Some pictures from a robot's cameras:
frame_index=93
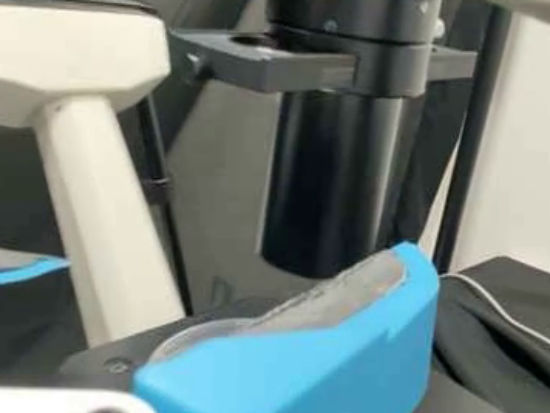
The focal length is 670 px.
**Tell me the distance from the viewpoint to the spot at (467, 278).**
about 84.9 centimetres

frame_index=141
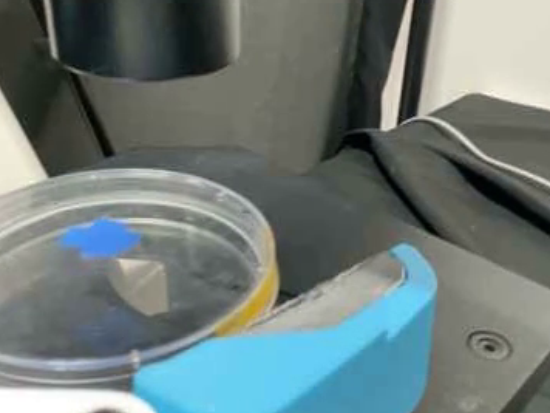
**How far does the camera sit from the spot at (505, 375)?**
about 18.0 centimetres

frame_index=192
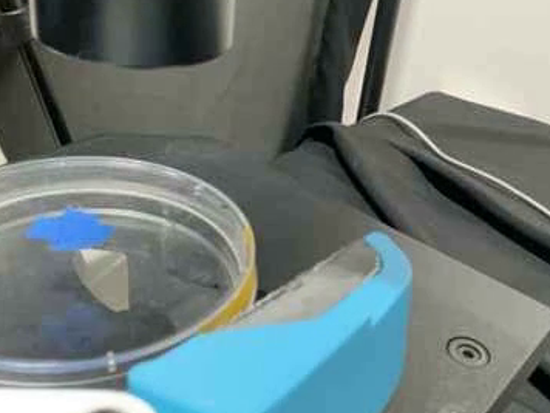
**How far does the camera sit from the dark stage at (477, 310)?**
about 20.5 centimetres

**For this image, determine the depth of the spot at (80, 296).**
about 17.1 centimetres

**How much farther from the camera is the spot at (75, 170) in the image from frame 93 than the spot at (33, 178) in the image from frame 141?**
9.3 centimetres

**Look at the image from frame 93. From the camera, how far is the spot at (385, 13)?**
about 20.5 centimetres

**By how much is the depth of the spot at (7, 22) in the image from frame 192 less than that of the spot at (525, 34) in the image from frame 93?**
40.9 centimetres

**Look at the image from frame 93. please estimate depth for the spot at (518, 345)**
about 71.6 centimetres

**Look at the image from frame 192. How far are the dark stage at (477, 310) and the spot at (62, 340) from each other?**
about 12.0 centimetres

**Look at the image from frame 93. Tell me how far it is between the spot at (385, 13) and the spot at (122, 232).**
about 21.3 centimetres

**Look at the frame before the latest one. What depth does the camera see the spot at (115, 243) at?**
about 20.2 centimetres

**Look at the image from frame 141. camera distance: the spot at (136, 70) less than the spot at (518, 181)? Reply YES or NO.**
YES

